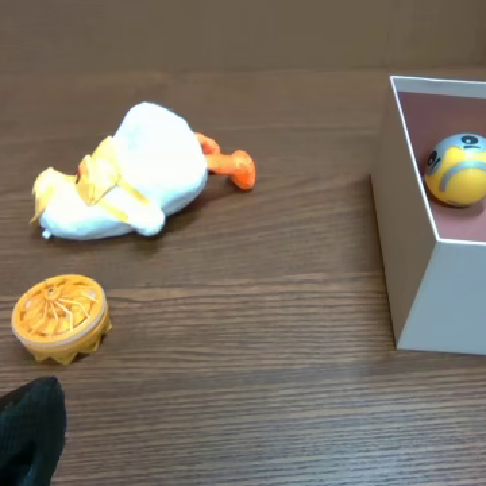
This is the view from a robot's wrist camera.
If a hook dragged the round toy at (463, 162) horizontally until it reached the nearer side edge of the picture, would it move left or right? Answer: Right.
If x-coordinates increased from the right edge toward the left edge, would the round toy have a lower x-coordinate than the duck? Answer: Yes.
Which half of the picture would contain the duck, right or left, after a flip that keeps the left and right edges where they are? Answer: Left.
